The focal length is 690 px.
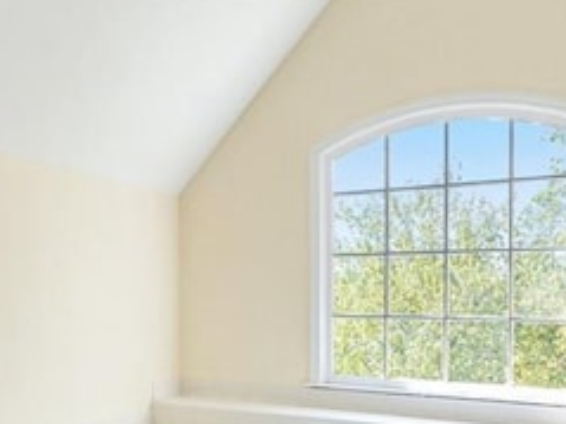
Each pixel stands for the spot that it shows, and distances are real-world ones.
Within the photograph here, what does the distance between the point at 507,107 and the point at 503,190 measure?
1.19 feet

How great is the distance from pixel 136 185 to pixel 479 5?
68.7 inches

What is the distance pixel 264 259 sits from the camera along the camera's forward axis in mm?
3749

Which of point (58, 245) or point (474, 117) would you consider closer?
point (58, 245)

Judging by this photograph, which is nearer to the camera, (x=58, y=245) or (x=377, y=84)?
(x=58, y=245)

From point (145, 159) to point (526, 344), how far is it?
6.44 feet

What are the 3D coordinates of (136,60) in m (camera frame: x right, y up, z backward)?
(-0.62, 0.62, -2.92)

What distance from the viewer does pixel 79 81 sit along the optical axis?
2754 mm

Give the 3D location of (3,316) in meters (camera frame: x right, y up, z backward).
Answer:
(-1.12, -0.41, -2.60)

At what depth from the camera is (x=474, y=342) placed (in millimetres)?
3472

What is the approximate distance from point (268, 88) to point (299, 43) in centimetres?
26

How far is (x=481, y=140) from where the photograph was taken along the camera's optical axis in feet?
11.7

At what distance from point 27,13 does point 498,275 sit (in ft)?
7.79

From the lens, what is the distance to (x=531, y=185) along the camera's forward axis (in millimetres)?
3476

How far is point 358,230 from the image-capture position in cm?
372

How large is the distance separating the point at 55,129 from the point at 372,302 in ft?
5.89

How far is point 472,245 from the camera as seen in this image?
355 cm

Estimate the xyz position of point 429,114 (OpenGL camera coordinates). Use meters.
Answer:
(0.64, 0.42, -3.60)

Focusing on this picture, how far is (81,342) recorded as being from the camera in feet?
10.1

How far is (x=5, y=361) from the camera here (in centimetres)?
259
